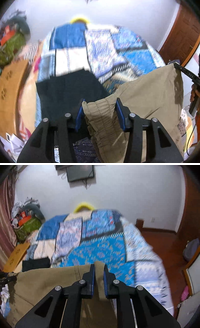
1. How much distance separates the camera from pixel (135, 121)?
6.4 centimetres
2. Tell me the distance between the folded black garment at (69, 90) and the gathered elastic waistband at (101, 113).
19.9 centimetres
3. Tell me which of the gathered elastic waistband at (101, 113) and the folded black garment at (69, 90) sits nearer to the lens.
the gathered elastic waistband
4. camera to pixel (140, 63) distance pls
38.5 centimetres
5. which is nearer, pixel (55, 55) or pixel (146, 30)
pixel (55, 55)
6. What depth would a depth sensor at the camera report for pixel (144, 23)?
106.0 centimetres
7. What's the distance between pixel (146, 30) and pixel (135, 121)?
189.5 centimetres
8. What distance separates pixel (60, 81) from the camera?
27.6 centimetres
